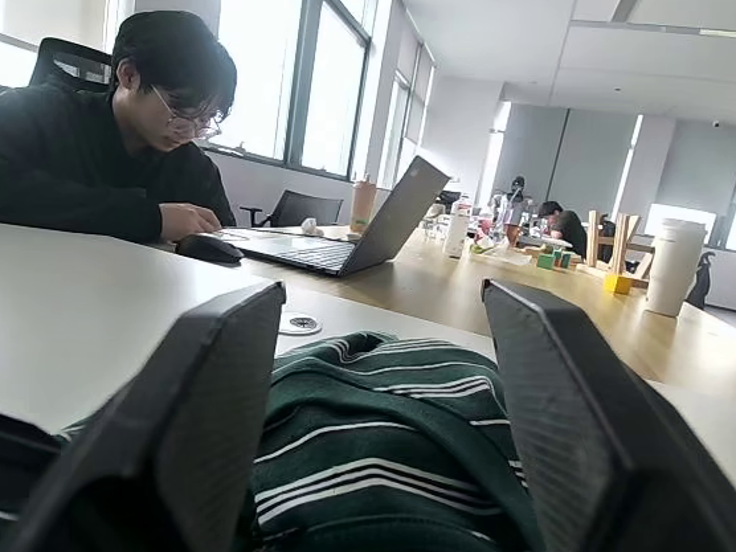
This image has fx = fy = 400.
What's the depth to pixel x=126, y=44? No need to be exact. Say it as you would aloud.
Seventy-five centimetres.
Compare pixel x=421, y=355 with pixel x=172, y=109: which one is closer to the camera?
Pixel x=421, y=355.
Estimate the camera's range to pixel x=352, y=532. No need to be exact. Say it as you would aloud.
Twelve centimetres.
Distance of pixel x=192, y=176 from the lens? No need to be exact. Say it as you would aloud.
Ninety-three centimetres.
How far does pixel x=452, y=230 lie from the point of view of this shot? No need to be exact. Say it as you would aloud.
One hundred thirty-three centimetres.
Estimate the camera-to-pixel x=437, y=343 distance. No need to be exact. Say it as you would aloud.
Twenty-one centimetres.
